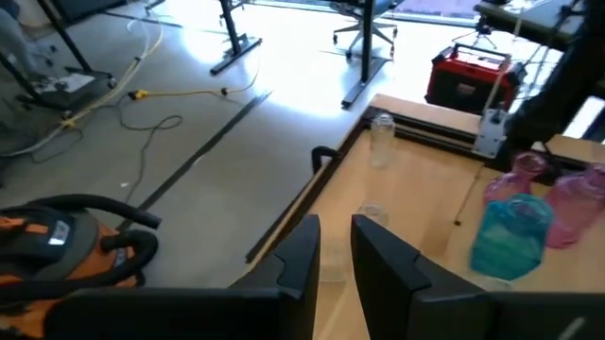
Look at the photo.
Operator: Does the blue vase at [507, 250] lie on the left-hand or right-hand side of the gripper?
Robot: right
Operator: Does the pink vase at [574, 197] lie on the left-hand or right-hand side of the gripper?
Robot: right
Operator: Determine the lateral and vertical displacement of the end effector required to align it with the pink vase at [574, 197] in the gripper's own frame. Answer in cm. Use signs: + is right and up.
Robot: 32.8, -10.4
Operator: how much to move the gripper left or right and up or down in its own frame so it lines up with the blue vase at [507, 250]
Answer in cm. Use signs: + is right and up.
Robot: 21.7, -14.4
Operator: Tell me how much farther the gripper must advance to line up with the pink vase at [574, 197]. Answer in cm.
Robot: 25.2
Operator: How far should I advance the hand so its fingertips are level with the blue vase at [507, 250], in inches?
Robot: 7.7
